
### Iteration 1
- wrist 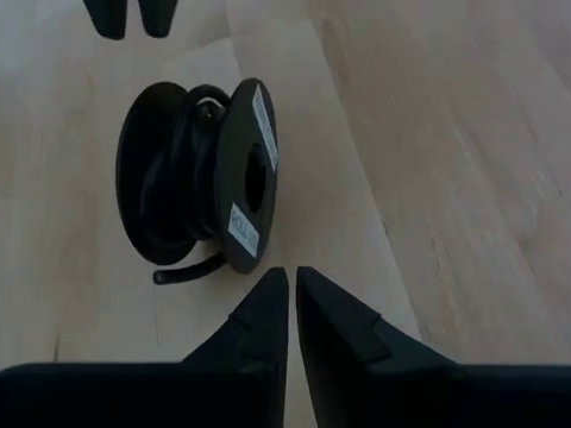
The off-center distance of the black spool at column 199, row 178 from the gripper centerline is 2.7 cm to the left.
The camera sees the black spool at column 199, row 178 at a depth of 11.3 cm.
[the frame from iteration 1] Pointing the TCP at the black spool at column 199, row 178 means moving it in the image up.

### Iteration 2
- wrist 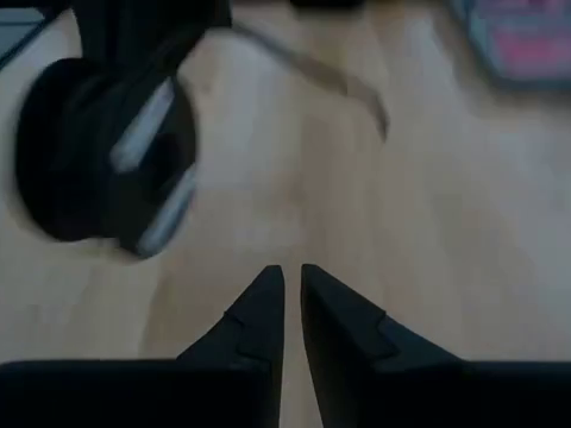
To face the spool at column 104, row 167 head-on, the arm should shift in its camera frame up.
